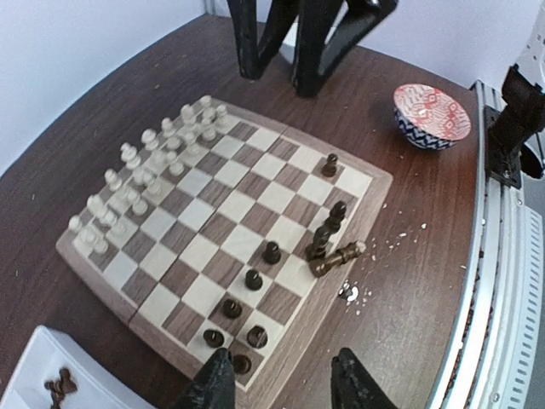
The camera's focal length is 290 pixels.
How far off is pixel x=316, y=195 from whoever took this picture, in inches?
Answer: 11.7 in.
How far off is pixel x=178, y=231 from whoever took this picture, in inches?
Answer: 10.7 in.
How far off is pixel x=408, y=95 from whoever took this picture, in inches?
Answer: 14.7 in.
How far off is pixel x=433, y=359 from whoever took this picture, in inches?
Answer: 9.1 in.
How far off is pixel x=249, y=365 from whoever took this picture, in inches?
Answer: 8.1 in.
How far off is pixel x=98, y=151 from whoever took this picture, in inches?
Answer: 14.4 in.
